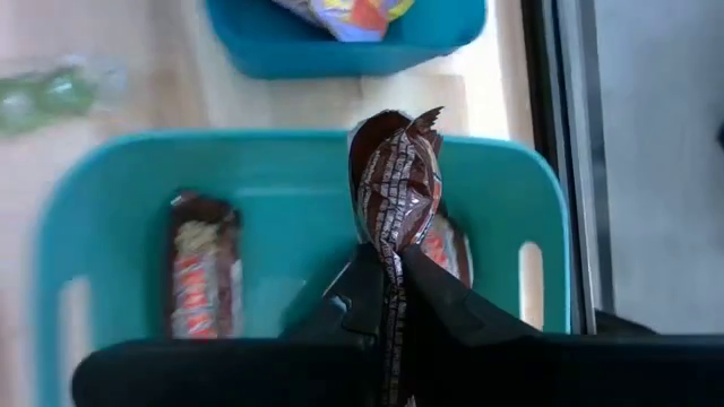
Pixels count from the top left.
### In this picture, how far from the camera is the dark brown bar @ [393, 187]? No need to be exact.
97 millimeters.

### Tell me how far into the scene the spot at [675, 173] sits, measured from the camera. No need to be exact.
1554 millimeters.

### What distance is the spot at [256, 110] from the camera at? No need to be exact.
206 millimeters.

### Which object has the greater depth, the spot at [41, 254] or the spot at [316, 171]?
The spot at [316, 171].

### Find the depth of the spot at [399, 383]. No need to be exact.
85 millimeters.

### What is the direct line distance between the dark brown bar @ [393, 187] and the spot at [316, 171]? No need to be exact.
92 millimeters.

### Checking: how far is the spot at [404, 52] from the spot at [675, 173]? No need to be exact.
1909 millimeters.

